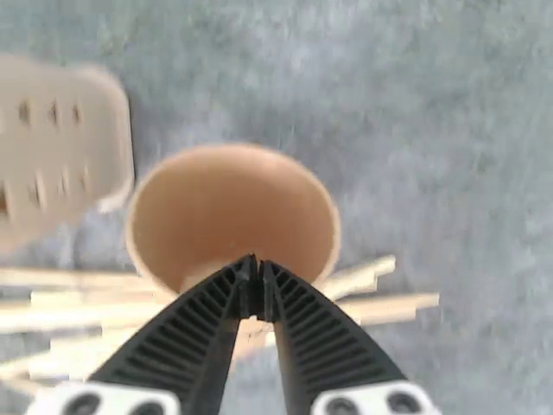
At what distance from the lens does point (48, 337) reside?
23.5 centimetres

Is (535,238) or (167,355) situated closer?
(167,355)

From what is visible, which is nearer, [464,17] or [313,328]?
[313,328]

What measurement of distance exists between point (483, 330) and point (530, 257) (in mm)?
50

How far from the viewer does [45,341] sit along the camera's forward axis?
0.24 m

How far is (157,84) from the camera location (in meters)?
0.20

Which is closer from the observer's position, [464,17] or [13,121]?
[13,121]

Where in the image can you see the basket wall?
(60, 147)

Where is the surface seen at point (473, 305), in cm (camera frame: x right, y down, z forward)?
(11.3, 5.7, 22.3)

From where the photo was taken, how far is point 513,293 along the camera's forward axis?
22.0 cm

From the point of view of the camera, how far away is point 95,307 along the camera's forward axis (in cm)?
22.7

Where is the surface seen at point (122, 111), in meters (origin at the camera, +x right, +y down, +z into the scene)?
(-0.075, -0.047, 0.196)

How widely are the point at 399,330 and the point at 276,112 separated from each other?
0.14 metres

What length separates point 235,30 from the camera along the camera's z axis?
7.42 inches

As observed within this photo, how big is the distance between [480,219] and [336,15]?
0.13 meters

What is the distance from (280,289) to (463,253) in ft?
0.46

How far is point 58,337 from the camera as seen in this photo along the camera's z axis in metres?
0.23

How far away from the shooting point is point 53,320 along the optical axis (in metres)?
0.23
